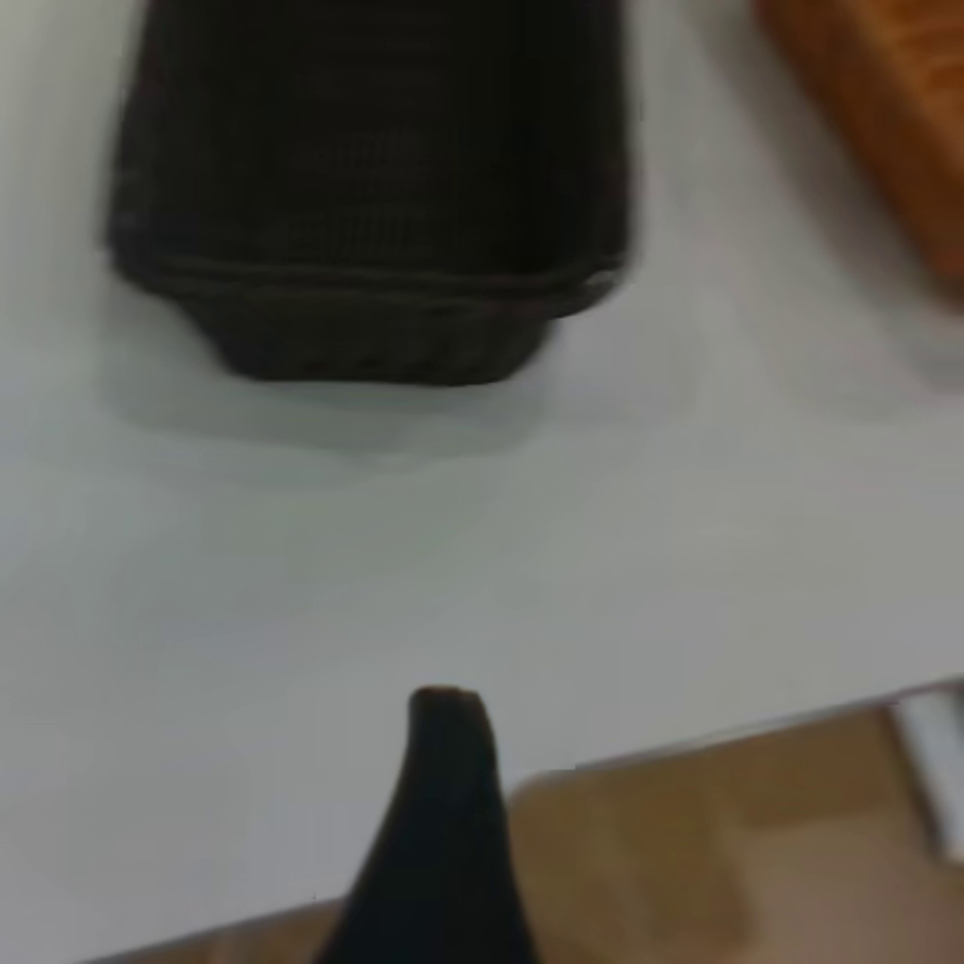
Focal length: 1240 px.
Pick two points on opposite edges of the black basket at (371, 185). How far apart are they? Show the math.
Physical span ≈ 18.8 cm
Edges: (114, 188), (628, 188)
Span in the image = 628 - 114 = 514 px
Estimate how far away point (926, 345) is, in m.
0.58
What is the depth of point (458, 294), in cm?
44.3
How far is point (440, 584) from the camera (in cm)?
51.3
